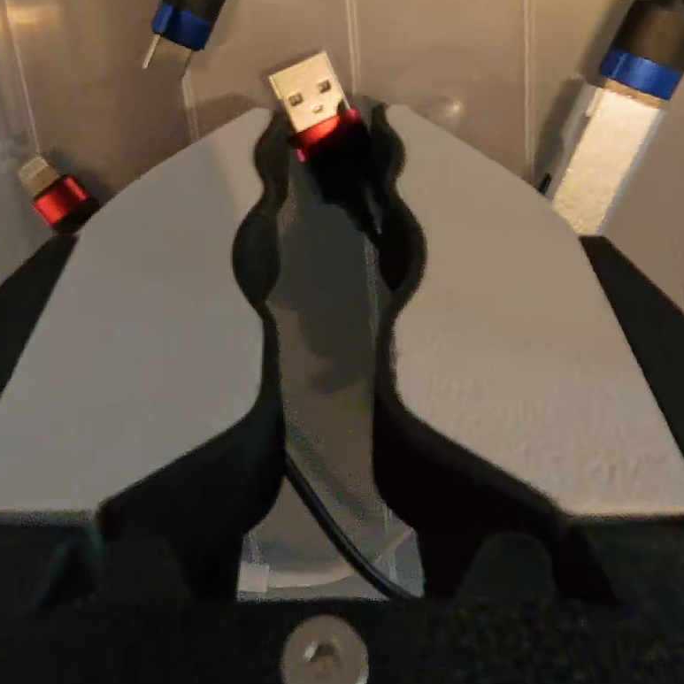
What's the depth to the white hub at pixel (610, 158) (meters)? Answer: Approximately 0.135 m.
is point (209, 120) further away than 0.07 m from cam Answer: yes
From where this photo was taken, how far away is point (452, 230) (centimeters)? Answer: About 9.4 cm.
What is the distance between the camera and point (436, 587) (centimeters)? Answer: 17.6 cm.
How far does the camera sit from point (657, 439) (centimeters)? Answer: I'd say 7.3 cm.
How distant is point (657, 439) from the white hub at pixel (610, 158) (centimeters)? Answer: Somewhere around 8.0 cm.
